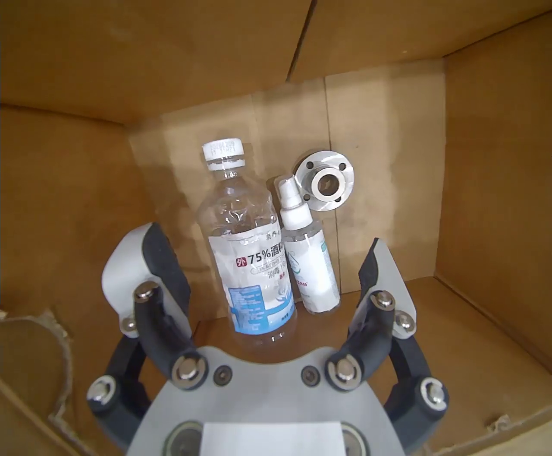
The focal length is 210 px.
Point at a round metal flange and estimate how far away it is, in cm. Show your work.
Location: (324, 178)
Endpoints: (317, 151), (334, 208)
Size in pixels = √((334 - 317)² + (208 - 151)²) = 59 px
Real size ≈ 5.5 cm
Depth = focal length × real size / size in pixels = 210 × 5.5 / 59 = 19.6 cm
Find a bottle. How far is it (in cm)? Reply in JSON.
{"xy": [305, 246], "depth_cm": 17.7}
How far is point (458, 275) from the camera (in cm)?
20.3
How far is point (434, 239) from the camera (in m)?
0.221
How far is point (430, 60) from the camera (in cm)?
16.1
